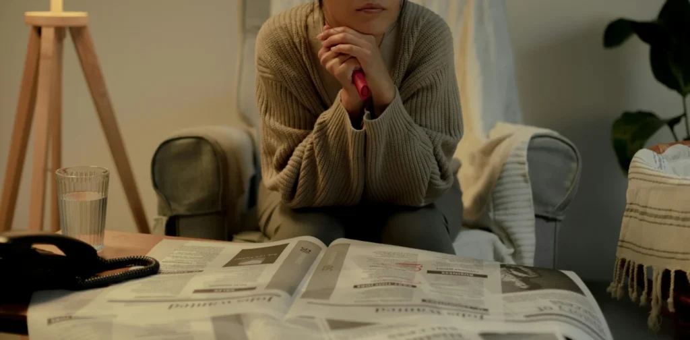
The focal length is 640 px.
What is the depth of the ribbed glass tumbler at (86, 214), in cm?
88.2
